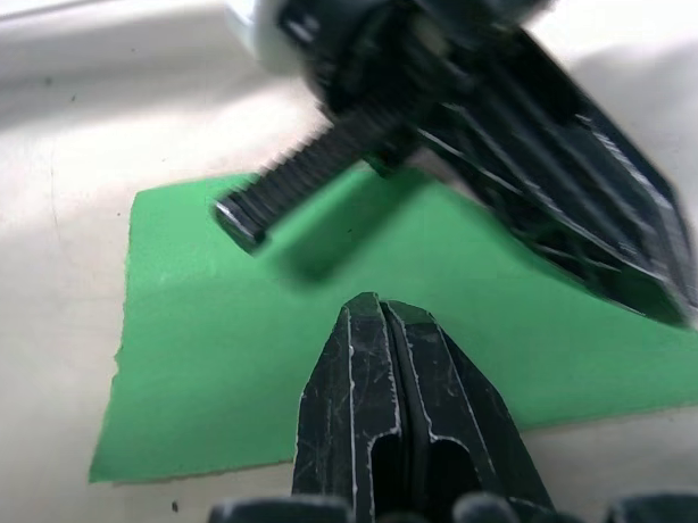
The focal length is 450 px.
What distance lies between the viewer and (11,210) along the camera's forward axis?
148 mm

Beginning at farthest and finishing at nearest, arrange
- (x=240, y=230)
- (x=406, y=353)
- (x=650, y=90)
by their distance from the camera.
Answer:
1. (x=650, y=90)
2. (x=240, y=230)
3. (x=406, y=353)

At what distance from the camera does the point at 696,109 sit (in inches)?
5.64

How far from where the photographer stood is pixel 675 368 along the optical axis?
0.10 meters

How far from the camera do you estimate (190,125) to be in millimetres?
164

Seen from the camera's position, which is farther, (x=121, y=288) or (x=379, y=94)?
(x=121, y=288)

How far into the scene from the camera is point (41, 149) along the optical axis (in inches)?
6.43

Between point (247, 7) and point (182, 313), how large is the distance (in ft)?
0.24

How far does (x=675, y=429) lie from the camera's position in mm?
92

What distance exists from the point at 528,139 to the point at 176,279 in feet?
0.31

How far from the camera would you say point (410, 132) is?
10.4 centimetres

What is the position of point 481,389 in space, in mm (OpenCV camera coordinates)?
(20, 20, 68)

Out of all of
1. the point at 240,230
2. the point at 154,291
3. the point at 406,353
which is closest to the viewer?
the point at 406,353

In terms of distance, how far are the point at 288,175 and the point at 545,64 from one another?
60mm

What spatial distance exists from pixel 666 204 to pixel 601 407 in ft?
0.15

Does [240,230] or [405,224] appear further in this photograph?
[405,224]

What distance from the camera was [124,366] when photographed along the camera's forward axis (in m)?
0.11

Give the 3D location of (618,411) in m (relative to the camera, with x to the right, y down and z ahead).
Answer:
(0.057, 0.031, 0.092)

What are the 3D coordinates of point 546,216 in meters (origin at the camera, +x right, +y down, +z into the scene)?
(0.043, -0.010, 0.097)

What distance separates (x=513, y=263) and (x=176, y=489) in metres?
0.09

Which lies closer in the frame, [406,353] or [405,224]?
[406,353]

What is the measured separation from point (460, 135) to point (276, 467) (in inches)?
3.25

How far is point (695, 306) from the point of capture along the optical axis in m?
0.09
